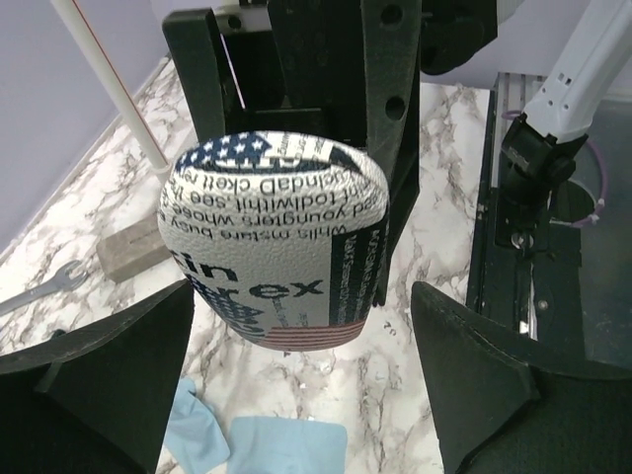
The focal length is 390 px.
- So how far is the surface at (514, 48) from the surface at (431, 300), in cm?
- 77.2 cm
- In this picture, how far from the camera is the surface at (151, 447), in cm?
- 11.1 cm
- Based on this photo, what's the distance between the surface at (94, 249) and the surface at (190, 421), in cm?
- 33.5 cm
- How do the surface at (266, 103) and the surface at (374, 214) compare, which is closer to the camera?
- the surface at (374, 214)
- Which has the lower depth value, the surface at (190, 421) or the surface at (514, 48)?
- the surface at (190, 421)
- Let me know the depth of the surface at (431, 300). I need it in cm.
- 12.4 cm
- How far does the surface at (94, 249) lie from the point of view of this shot, in cm?
- 61.7 cm
